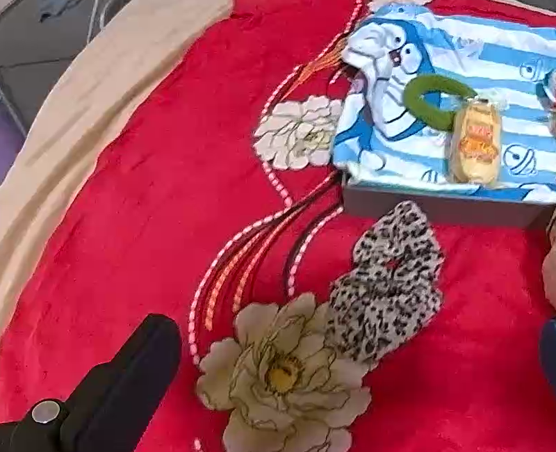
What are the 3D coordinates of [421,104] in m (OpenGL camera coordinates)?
(0.136, 0.117, -0.385)

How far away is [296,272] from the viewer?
0.322 meters

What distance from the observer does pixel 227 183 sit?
1.196ft

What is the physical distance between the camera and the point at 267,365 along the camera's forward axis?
281mm

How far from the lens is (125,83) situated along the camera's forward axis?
0.471 m

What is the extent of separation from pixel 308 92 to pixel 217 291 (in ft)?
0.735

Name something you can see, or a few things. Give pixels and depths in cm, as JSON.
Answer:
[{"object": "tray", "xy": [440, 206], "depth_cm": 31.8}, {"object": "leopard scrunchie", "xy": [386, 291], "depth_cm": 28.9}, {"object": "red blanket", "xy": [149, 203], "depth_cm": 36.7}]

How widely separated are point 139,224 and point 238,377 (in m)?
0.156

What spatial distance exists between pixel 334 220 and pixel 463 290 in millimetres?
115

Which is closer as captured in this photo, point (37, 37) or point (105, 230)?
point (105, 230)

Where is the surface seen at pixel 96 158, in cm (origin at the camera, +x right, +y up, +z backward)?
(-18.6, 6.4, -40.6)

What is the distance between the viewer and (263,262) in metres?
0.323

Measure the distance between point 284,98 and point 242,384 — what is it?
0.272m

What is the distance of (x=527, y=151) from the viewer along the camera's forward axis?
352 millimetres

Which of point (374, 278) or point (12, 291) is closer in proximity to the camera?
point (374, 278)

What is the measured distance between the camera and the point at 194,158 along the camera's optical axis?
386 millimetres

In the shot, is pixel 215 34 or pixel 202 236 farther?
pixel 215 34

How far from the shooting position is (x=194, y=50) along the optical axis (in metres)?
0.495
